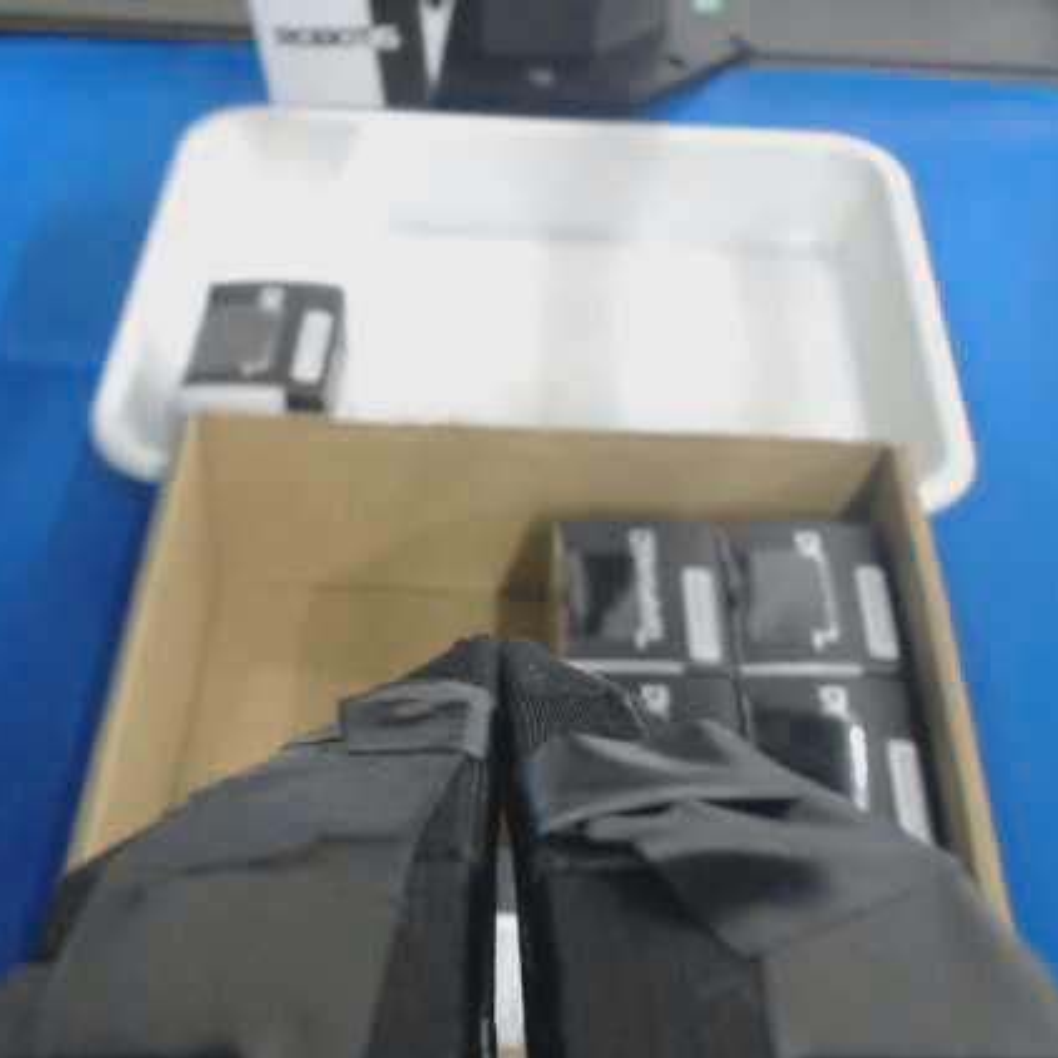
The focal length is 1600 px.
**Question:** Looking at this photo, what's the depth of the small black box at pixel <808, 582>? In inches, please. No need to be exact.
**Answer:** From the lens, the small black box at pixel <808, 582> is about 18 inches away.

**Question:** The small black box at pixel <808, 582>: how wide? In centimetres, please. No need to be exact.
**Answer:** The small black box at pixel <808, 582> measures 5 centimetres across.

